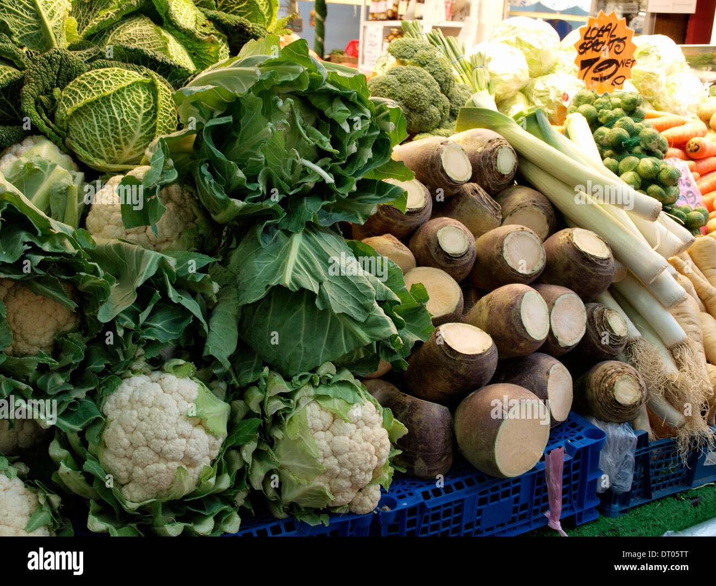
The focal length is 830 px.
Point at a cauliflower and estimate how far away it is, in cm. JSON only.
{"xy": [159, 434], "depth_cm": 100.5}
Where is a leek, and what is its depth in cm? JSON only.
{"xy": [554, 159], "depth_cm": 146.9}
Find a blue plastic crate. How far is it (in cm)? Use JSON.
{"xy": [498, 494], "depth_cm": 120.8}
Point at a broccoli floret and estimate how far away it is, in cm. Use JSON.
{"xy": [413, 97], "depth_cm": 169.2}
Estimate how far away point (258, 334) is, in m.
1.075
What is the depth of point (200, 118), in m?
1.068
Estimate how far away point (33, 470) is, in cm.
104.0
